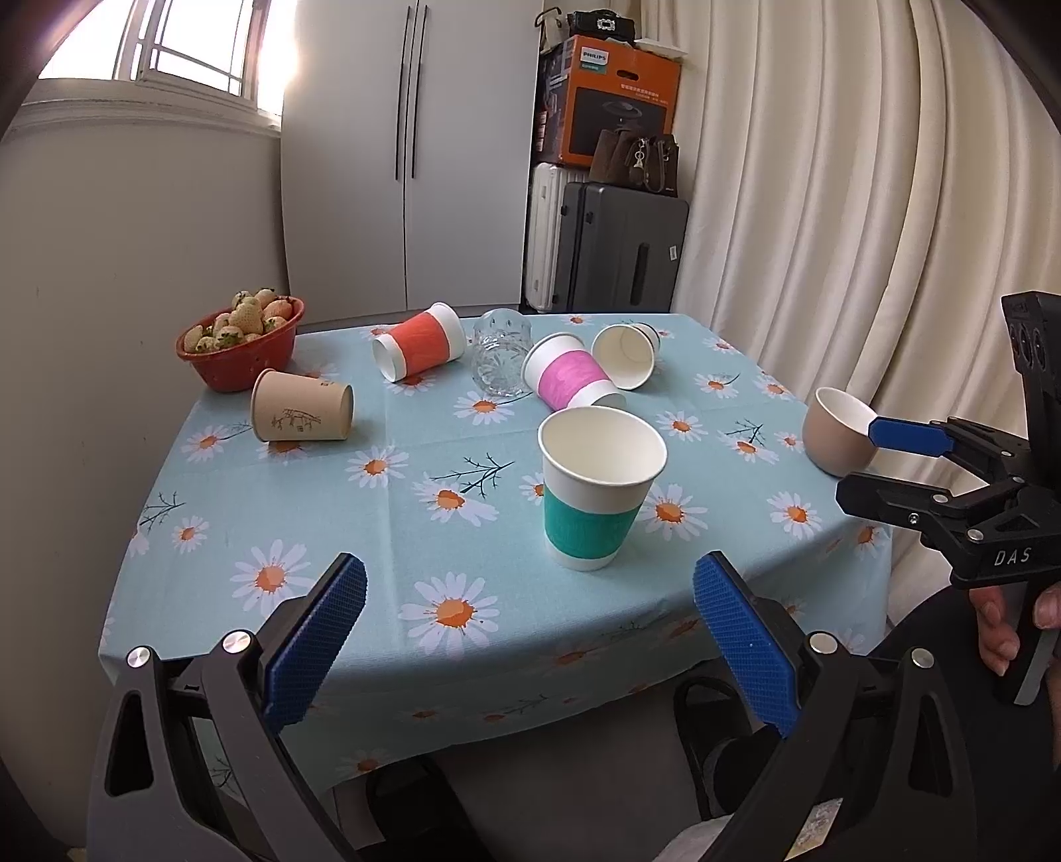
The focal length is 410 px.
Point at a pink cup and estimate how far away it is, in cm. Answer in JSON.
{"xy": [561, 372], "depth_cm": 37.7}
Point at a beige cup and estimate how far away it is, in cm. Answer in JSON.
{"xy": [289, 405], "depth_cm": 31.4}
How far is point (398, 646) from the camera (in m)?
0.21
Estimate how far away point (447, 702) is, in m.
0.25
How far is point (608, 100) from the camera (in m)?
1.05
